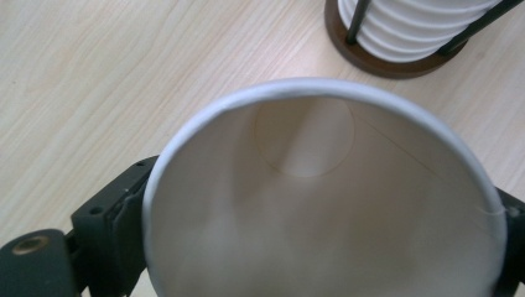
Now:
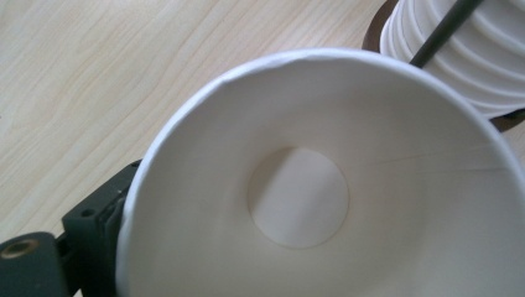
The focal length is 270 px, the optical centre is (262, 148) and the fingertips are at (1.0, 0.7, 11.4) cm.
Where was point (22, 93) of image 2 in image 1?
[32, 60]
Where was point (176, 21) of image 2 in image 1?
out of view
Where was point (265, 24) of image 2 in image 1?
out of view
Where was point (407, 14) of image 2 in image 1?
out of view
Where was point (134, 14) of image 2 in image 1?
out of view
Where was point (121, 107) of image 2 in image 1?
[122, 67]
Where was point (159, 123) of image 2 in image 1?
[156, 78]
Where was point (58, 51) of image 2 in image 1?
[61, 21]
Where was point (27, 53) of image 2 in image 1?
[32, 25]
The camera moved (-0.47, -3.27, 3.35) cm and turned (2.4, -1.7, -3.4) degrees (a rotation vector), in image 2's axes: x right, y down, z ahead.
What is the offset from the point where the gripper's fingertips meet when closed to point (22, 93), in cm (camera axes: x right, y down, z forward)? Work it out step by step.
Same point in image 1: (32, 60)
Lens distortion: small
Without the rotation = (32, 60) rotated by (-2.4, 1.7, 3.4) degrees = (53, 62)
Parallax in x = 53 - 22 = 31 px
Pixels from centre = 53 - 262 = -209 px
Depth = (focal length * move right - pixels from centre * move ahead) / parallax = (270 * (-0.47) - (-209) * 3.35) / 31 = (-126.9 - (-700.15)) / 31 = 573.25 / 31 = 18.5 cm
Right of the camera ≈ -16.6 cm
Down from the camera ≈ -3.8 cm
Offset = (right, down, depth) - fingertips = (-16.6, -3.8, 18.5) - (1.0, 0.7, 11.4) = (-17.6, -4.5, 7.1) cm
Between the fingers? no
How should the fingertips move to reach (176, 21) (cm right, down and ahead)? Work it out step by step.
Same point in image 1: out of view, so can't triangulate
Estimated depth ≈ 18.9 cm
Right of the camera = (x - centre x) * depth / focal length = (176 - 262) * 18.9 / 270 = -6.0 cm
Down from the camera = (y - centre y) * depth / focal length = (21 - 148) * 18.9 / 270 = -8.9 cm
Offset = (right, down, depth) - fingertips = (-6.0, -8.9, 18.9) - (1.0, 0.7, 11.4) = (-7.0, -9.6, 7.5) cm
Between the fingers? no
